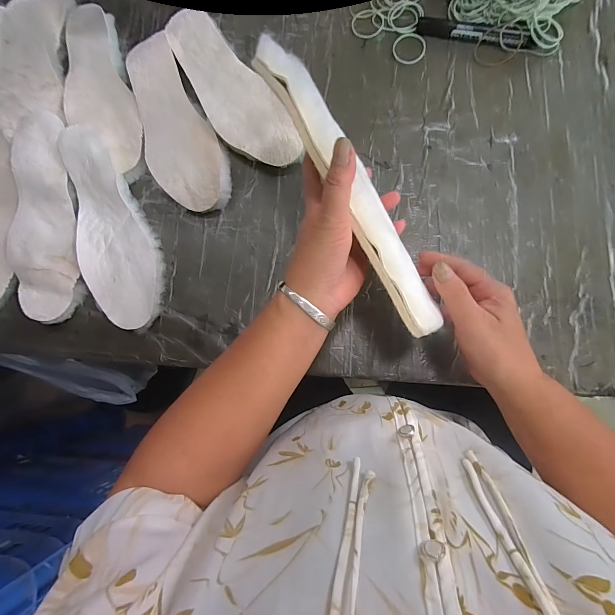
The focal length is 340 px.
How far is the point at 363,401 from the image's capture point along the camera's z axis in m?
0.318

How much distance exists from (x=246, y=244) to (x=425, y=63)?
12.59 inches

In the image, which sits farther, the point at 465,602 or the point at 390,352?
the point at 390,352

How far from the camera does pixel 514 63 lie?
0.408 metres

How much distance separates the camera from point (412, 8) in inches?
17.25

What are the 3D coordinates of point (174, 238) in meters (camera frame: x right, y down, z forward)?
(-0.176, -0.091, 0.452)

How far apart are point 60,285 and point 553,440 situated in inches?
22.03

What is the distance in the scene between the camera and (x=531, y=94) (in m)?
0.400

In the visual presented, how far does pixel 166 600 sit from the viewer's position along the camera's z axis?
18.5 cm

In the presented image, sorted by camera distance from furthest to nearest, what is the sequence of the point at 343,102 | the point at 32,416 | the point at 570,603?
the point at 32,416 → the point at 343,102 → the point at 570,603

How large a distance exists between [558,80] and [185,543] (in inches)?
23.02

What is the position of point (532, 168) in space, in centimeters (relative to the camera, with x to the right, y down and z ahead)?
(25.8, -15.9, 39.0)

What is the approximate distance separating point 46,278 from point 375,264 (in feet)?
1.398

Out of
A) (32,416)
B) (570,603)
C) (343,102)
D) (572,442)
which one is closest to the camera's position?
(570,603)

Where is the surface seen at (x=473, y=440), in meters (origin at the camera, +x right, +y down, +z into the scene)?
(0.126, 0.101, 0.257)

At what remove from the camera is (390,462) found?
24.8 centimetres

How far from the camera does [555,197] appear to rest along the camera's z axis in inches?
14.94

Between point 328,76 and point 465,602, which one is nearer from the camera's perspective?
point 465,602

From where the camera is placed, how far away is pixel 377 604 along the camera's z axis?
0.575ft

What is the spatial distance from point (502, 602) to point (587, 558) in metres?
0.049

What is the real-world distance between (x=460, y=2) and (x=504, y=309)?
16.06 inches

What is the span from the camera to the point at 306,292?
268 millimetres

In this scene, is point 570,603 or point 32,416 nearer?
point 570,603
